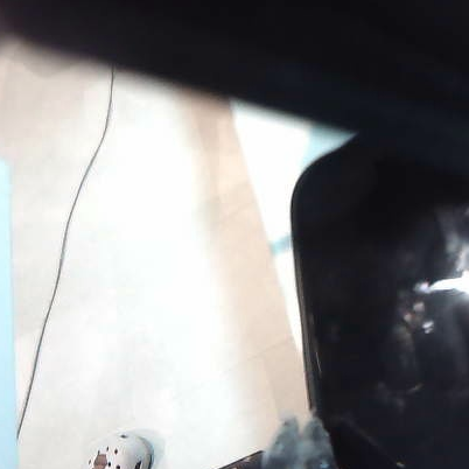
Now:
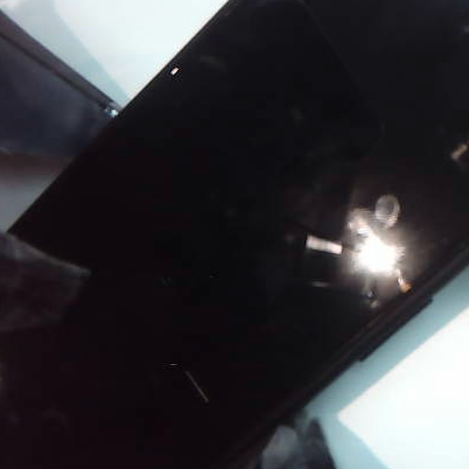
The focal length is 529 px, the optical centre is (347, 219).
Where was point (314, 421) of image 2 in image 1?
on the gripper
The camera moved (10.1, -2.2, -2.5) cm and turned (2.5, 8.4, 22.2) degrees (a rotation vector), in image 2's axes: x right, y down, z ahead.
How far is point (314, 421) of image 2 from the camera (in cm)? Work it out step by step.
In image 1: it moves with the camera, so can't triangulate
Depth ~ 9.9 cm
